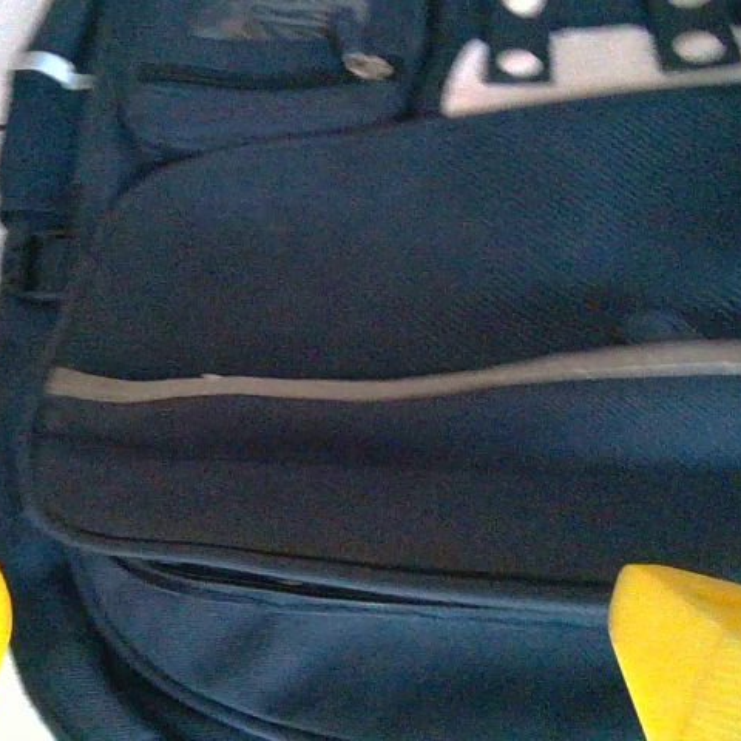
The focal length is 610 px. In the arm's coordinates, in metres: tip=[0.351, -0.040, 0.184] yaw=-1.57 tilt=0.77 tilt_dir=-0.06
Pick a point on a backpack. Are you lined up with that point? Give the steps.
Backpack: at (397, 323)
Going straight down, the gripper lands at: (293, 584)
Error right in the image ≈ 0.033 m
Error up in the image ≈ 0.078 m
Image right, in the arm's axes = (cos(yaw), sin(yaw)) = (cos(-1.57), sin(-1.57)) = (0.001, -1.000)
Image up, in the arm's axes = (-sin(yaw), cos(yaw)) = (1.000, 0.001)
Move = error right · image right + error up · image up = 0.033 · (0.001, -1.000) + 0.078 · (1.000, 0.001) = (0.078, -0.033) m
Goal = tip + move = (0.351, -0.040) + (0.078, -0.033) = (0.429, -0.073) m
Length of the move = √(0.078² + (-0.033)²) = 0.085 m
Lined up (within 0.02 m)? 0.085 ≥ 0.02, so no
